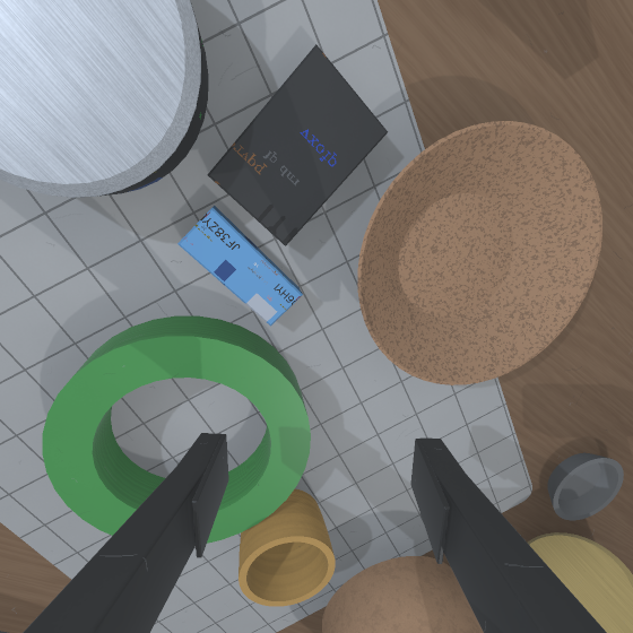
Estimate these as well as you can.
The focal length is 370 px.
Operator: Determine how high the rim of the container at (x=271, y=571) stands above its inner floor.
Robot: about 3cm
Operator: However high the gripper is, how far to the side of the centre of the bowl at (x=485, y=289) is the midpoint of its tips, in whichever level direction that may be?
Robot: about 10cm
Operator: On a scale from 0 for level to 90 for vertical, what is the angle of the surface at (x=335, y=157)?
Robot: about 0 deg
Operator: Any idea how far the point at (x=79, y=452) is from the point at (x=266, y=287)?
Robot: about 11cm
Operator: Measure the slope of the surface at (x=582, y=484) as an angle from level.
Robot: about 0 deg
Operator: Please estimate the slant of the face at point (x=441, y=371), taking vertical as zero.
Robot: about 47 deg
